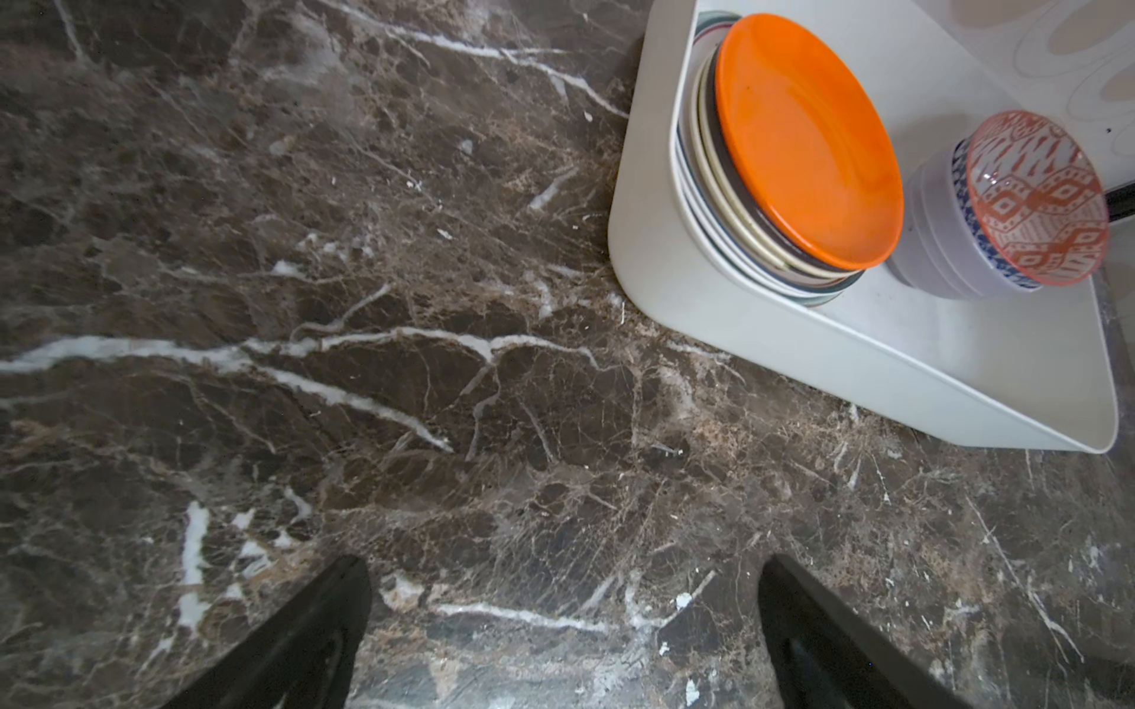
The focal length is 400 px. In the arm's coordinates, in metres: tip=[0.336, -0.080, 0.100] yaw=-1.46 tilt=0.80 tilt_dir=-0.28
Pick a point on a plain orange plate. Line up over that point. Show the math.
Plain orange plate: pixel (801, 126)
Going straight down, the gripper lands at: (481, 531)
Error right in the image ~ 0.167 m
Error up in the image ~ 0.206 m
Image right, in the arm's axes = (cos(yaw), sin(yaw)) = (cos(-1.46), sin(-1.46)) = (0.111, -0.994)
Image up, in the arm's axes = (-sin(yaw), cos(yaw)) = (0.994, 0.111)
Move = error right * image right + error up * image up = 0.167 * (0.111, -0.994) + 0.206 * (0.994, 0.111) = (0.223, -0.143) m
New position = tip + move = (0.336, -0.080) + (0.223, -0.143) = (0.559, -0.223) m
Length of the move = sqrt(0.223**2 + (-0.143)**2) = 0.265 m
Already lined up (within 0.02 m)? 0.265 >= 0.02, so no
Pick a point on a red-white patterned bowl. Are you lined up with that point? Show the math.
Red-white patterned bowl: pixel (1026, 220)
Going straight down, the gripper lands at: (481, 531)
Error right in the image ~ 0.394 m
Error up in the image ~ 0.194 m
Image right, in the arm's axes = (cos(yaw), sin(yaw)) = (cos(-1.46), sin(-1.46)) = (0.111, -0.994)
Image up, in the arm's axes = (-sin(yaw), cos(yaw)) = (0.994, 0.111)
Move = error right * image right + error up * image up = 0.394 * (0.111, -0.994) + 0.194 * (0.994, 0.111) = (0.237, -0.370) m
New position = tip + move = (0.336, -0.080) + (0.237, -0.370) = (0.573, -0.450) m
Length of the move = sqrt(0.237**2 + (-0.370)**2) = 0.439 m
Lined up (within 0.02 m)? 0.439 >= 0.02, so no
